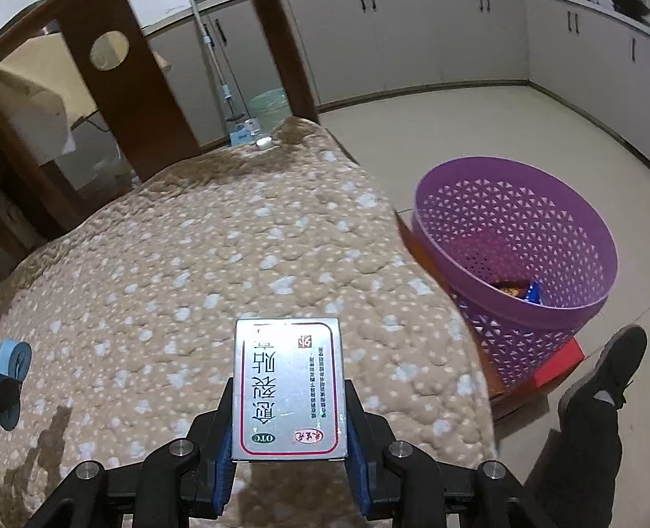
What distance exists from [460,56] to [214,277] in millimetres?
1971

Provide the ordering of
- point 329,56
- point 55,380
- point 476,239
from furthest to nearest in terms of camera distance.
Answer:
point 329,56
point 476,239
point 55,380

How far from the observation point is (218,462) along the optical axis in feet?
0.221

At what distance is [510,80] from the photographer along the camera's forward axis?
1613 millimetres

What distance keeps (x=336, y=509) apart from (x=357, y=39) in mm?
1742

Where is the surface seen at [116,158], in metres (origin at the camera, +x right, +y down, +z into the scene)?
(-0.953, -0.533, 1.206)

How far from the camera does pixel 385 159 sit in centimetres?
114.1

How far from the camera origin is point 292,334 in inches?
3.89

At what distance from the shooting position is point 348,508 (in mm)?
129

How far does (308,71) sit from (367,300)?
154.7cm

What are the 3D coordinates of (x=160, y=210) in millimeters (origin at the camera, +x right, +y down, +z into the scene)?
(-206, -74, 362)

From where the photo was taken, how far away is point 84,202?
0.407 metres

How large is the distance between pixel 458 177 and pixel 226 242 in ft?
0.848

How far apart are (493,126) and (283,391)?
5.140 feet

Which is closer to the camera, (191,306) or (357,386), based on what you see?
(357,386)

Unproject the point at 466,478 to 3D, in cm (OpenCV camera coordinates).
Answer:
(4.0, 5.5, 6.4)

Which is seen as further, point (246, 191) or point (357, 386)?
point (246, 191)

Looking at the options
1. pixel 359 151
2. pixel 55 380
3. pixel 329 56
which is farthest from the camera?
pixel 329 56

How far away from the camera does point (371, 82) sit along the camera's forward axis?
1.505 meters

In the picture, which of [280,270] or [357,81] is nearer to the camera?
[280,270]

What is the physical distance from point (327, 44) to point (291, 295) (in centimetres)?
155.1

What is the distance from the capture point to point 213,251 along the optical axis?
10.57 inches

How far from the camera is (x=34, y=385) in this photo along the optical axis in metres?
0.199
